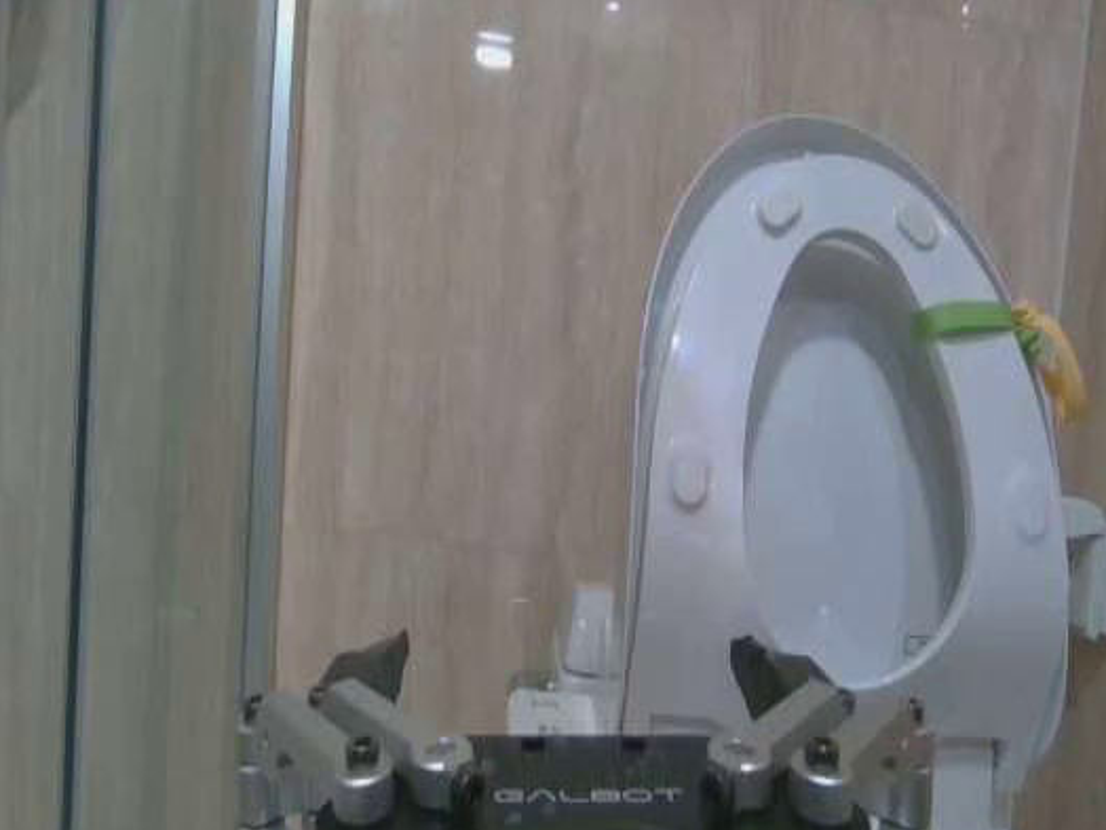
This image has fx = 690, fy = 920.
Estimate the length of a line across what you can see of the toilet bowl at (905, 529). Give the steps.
Real size ≈ 36.1 cm
Opposite edges: (634, 513), (1064, 539)
Size in pixels = √((1064 − 634)² + (539 − 513)²) = 431 px
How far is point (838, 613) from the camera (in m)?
0.646
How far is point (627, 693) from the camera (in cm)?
57.2
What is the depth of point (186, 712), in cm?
79.3
